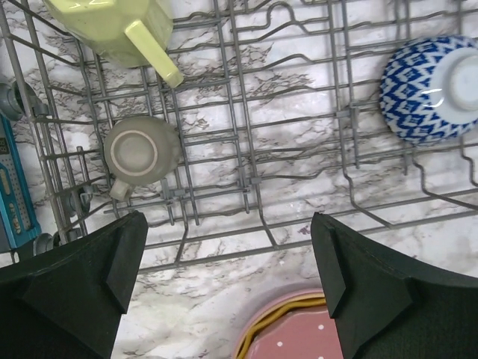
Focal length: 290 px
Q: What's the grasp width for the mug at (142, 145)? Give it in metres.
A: about 0.07 m
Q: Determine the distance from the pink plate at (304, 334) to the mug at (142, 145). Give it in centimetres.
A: about 26 cm
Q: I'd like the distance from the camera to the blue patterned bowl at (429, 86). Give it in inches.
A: about 11 in
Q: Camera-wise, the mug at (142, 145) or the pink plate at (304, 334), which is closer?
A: the mug
